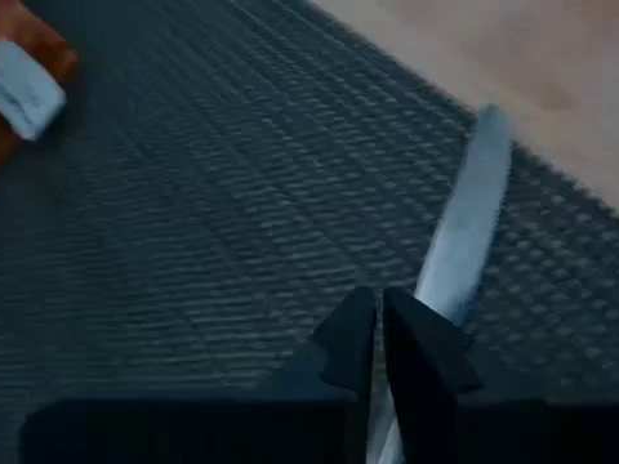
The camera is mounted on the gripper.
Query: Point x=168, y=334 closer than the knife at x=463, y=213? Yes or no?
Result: no
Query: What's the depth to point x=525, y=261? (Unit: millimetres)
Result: 154 mm
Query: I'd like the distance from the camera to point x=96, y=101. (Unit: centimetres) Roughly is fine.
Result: 27 cm
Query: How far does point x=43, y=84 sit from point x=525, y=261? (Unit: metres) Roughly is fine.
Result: 0.27 m
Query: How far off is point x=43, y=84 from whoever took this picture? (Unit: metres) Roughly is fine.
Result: 0.25 m
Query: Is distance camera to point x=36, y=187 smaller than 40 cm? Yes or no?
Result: yes
